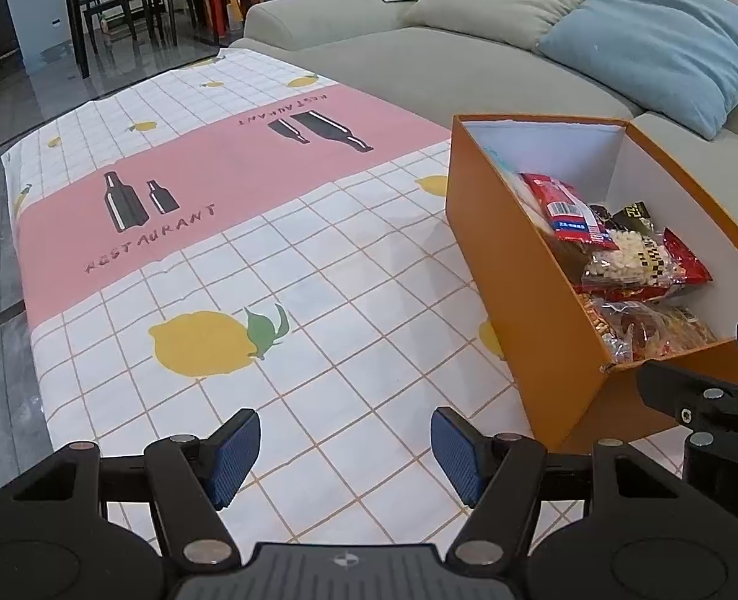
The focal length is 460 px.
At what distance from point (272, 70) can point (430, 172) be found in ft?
1.651

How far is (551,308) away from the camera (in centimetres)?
26.5

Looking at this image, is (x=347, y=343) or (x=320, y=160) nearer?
(x=347, y=343)

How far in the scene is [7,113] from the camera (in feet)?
7.217

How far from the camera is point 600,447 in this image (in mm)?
88

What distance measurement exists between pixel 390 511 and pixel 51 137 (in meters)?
0.907

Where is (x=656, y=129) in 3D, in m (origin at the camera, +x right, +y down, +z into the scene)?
(0.495, -0.291, 0.642)

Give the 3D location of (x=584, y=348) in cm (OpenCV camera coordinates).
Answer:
(11.7, 2.6, 23.0)

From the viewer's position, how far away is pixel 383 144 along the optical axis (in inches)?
23.24

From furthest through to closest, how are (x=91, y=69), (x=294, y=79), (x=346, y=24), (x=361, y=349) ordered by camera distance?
(x=91, y=69), (x=346, y=24), (x=294, y=79), (x=361, y=349)

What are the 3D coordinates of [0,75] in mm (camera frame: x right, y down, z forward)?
(-3674, -2310, 3145)

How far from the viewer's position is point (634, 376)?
21.7 cm

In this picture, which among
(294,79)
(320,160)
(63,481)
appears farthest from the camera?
(294,79)

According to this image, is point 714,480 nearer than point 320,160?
Yes

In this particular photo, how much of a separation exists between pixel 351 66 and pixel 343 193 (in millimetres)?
474

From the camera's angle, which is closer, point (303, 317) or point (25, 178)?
point (303, 317)

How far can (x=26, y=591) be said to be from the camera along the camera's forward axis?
1.60 inches

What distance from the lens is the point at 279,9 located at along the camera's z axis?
1035mm

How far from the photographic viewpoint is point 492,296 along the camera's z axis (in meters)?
0.366

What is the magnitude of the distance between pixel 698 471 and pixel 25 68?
504.5 centimetres

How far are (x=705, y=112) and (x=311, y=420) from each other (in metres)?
0.811

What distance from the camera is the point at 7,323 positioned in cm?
91.5

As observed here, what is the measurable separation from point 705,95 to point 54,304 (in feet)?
3.350
